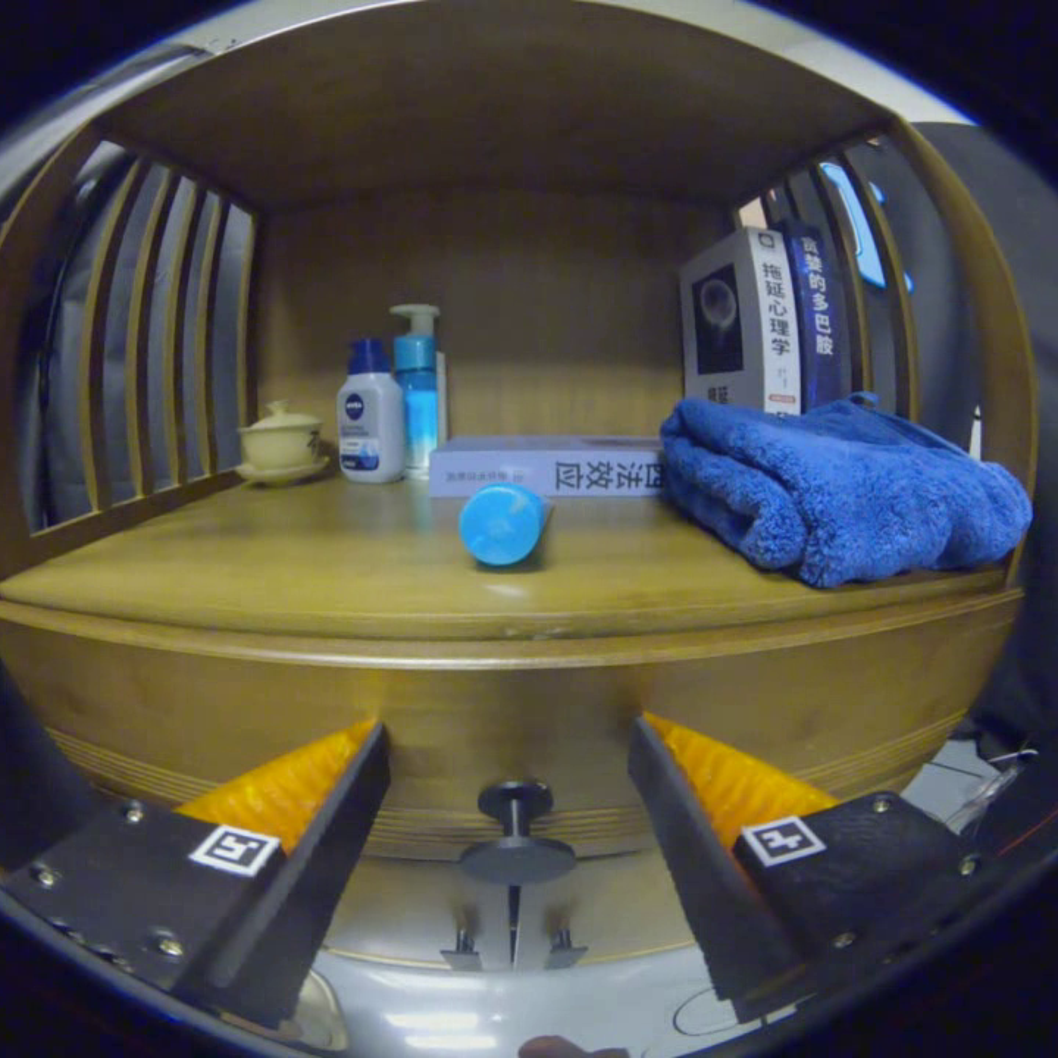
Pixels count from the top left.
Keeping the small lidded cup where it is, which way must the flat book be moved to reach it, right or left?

left

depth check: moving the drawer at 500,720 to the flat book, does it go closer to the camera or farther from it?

farther

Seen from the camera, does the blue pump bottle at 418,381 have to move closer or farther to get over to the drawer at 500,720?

closer

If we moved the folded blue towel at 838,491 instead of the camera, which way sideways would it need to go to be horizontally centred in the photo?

left

